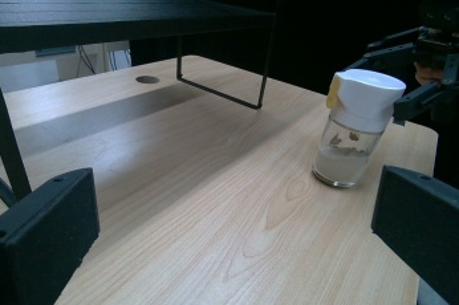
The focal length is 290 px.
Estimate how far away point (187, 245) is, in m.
0.314
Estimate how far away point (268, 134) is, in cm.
57.1
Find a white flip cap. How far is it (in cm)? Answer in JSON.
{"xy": [353, 126], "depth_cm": 37.9}
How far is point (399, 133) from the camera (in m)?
0.652
